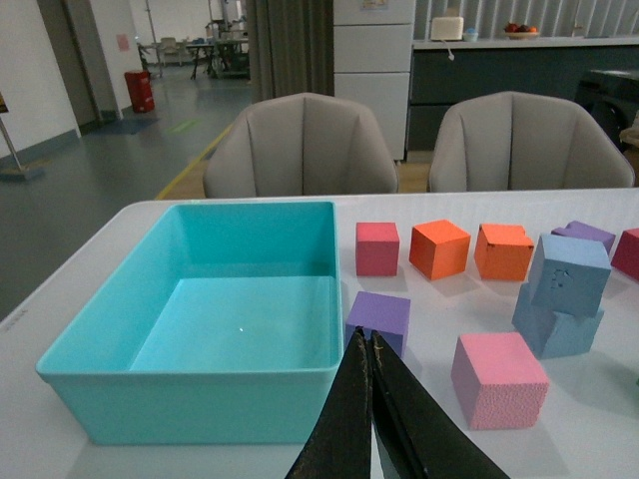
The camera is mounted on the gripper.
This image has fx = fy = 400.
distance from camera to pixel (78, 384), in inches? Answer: 11.8 inches
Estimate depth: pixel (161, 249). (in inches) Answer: 20.7 inches
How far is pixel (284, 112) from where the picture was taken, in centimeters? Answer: 102.3 centimeters
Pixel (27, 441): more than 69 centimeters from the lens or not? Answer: no
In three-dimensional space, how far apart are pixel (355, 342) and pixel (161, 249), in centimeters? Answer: 48.5 centimeters
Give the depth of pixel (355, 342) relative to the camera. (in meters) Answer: 0.092 meters
